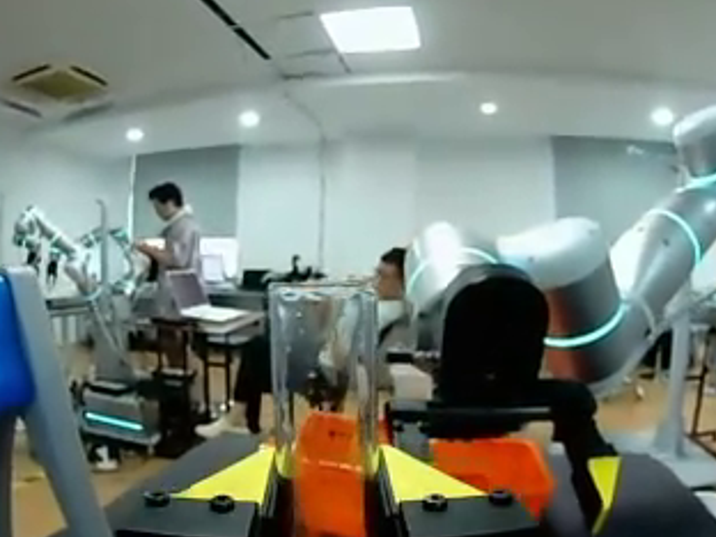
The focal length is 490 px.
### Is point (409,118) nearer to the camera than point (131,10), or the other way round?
point (131,10)

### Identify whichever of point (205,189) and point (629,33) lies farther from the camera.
point (205,189)

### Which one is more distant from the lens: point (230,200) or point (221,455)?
point (230,200)

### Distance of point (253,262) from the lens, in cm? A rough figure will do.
562

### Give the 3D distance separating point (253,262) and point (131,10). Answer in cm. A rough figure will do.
350

